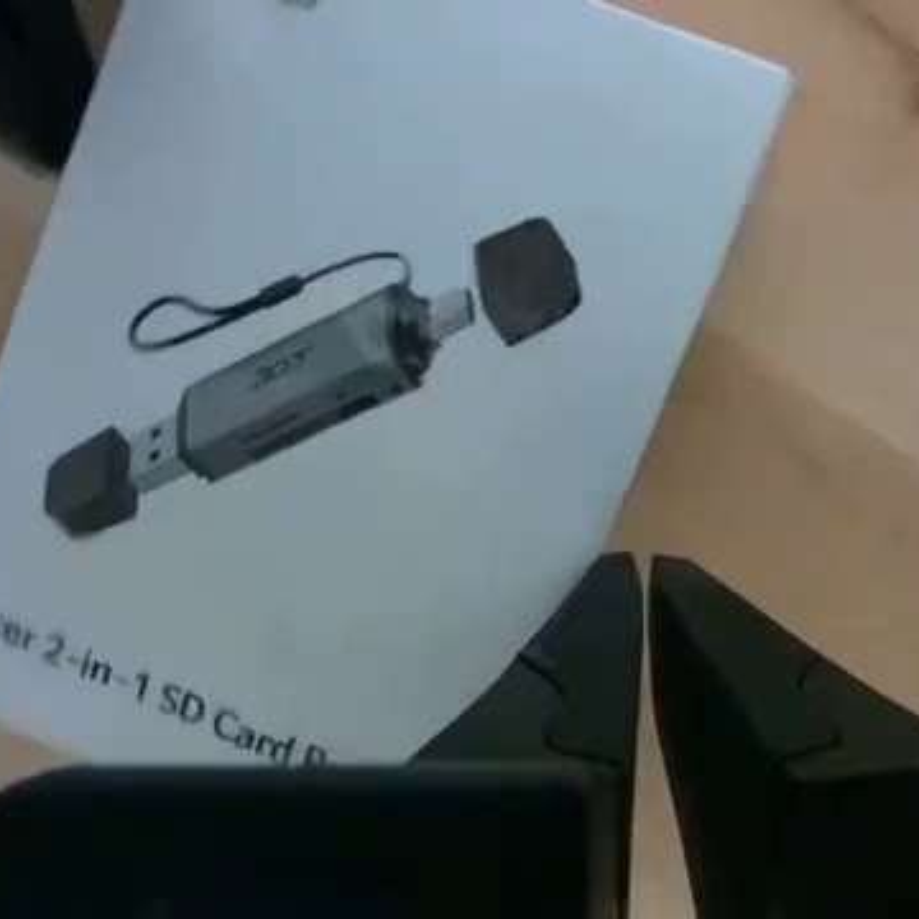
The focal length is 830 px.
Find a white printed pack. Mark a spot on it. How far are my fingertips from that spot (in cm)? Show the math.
Where the fingertips would meet: pixel (661, 602), depth ≈ 10.9 cm
White printed pack: pixel (396, 208), depth ≈ 10.8 cm
Ahead = object depth - fingertip depth = 10.8 - 10.9 = -0.1 cm
Right of the fingertips ≈ -3.5 cm
Down from the fingertips ≈ -5.1 cm
Straight-line distance = sqrt(ahead^2 + right^2 + down^2) = sqrt((-0.1)^2 + (-3.5)^2 + (-5.1)^2) = 6.2 cm
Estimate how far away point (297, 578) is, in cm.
11.2
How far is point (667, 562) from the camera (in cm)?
10.2
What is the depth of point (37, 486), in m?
0.115
